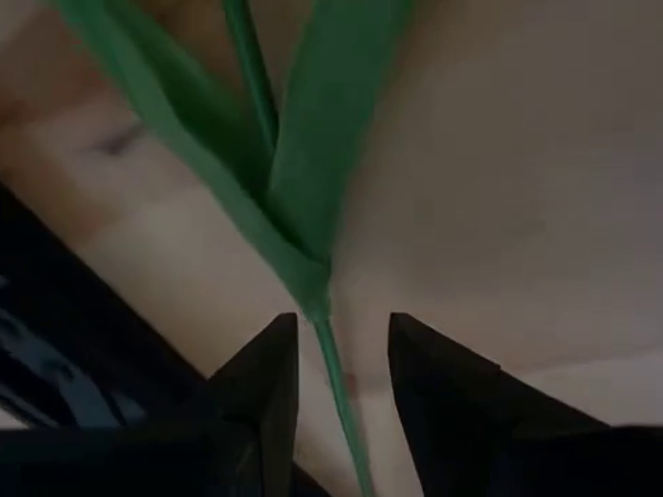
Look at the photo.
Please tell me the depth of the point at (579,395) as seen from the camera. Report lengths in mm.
Approx. 153mm

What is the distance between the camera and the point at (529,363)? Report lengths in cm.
Approx. 14.6cm

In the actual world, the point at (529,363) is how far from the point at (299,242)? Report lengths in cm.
Approx. 8.9cm

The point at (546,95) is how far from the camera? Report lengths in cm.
Approx. 9.0cm

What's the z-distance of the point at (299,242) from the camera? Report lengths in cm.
Approx. 10.8cm

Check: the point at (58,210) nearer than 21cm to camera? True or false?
True

